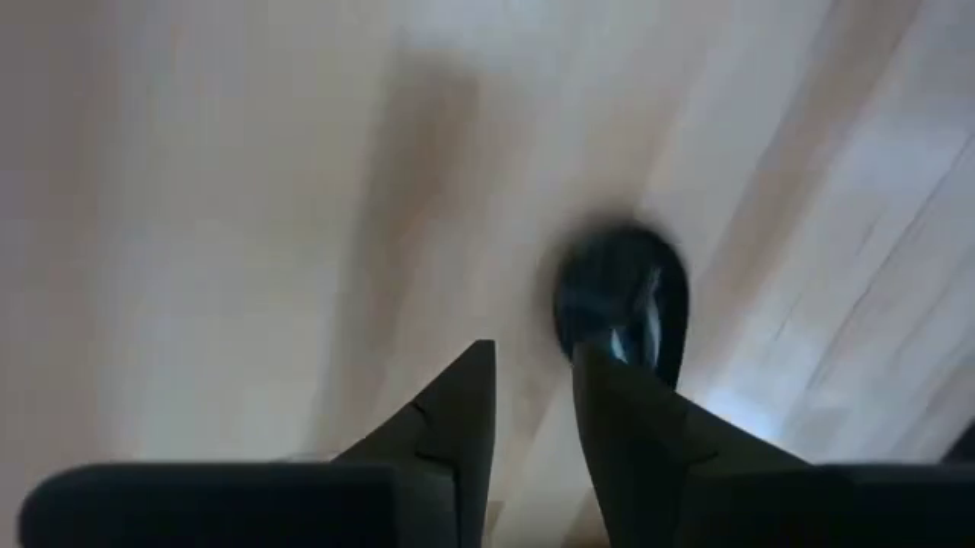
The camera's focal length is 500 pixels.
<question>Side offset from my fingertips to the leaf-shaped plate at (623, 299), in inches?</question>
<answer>right: 1.2</answer>
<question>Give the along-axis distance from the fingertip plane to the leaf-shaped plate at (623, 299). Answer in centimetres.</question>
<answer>4.6</answer>
